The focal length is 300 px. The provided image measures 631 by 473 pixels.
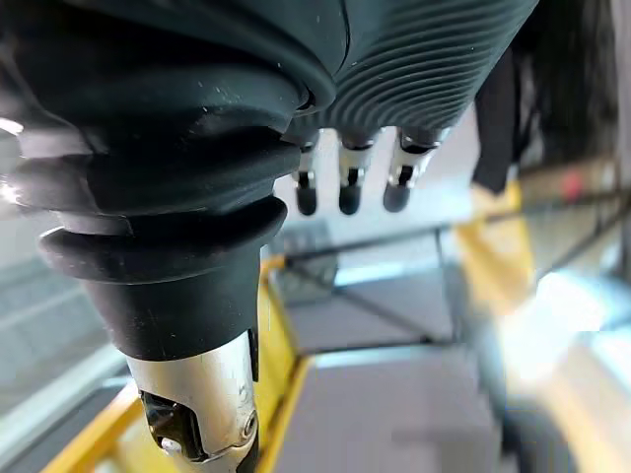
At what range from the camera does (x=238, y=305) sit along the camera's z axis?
0.250 feet

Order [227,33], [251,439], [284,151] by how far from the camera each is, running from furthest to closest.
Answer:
[251,439] > [284,151] > [227,33]

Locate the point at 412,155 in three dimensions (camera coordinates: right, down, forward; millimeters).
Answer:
(53, -48, 152)

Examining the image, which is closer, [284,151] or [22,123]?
[22,123]

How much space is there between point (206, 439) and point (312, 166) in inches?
4.62

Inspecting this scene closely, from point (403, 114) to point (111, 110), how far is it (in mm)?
80

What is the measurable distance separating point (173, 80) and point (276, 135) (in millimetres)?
26

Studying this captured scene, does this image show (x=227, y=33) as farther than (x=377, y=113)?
No

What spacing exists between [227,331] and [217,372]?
0.013 m

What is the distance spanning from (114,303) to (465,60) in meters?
0.100

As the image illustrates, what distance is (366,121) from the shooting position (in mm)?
96

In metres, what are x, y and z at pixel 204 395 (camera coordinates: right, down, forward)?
(-0.028, 0.040, 0.081)

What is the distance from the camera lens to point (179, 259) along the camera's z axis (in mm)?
59

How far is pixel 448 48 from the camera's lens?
0.067 metres

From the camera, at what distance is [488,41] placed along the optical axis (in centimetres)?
6.7

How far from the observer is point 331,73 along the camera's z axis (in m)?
0.065

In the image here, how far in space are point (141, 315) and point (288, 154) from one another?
4.9 cm

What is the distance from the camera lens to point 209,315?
7.2 centimetres

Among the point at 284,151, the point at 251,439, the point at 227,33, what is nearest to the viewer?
the point at 227,33

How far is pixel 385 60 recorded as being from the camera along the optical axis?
0.226 feet

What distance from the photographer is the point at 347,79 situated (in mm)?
74

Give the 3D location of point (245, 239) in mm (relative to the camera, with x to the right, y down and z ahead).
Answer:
(-14, -2, 66)

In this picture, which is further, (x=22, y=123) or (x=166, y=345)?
(x=166, y=345)
